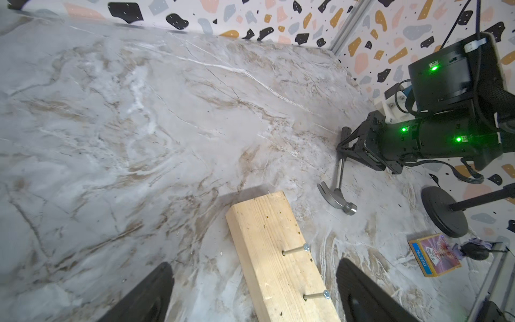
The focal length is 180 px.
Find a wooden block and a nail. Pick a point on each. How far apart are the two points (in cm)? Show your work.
Wooden block: pixel (281, 277), depth ≈ 20.5 cm
Nail: pixel (304, 247), depth ≈ 22.5 cm
Difference across the image ≈ 4.0 cm
Depth difference = 22.5 − 20.5 = 2.0 cm
Straight-line distance = √(difference across the image² + depth difference²) = √(4.0² + 2.0²) = 4.5 cm
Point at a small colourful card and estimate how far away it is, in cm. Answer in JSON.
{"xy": [437, 259], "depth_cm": 33.0}
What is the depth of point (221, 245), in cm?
23.5
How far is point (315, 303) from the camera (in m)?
0.20
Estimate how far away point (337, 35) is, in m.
0.67
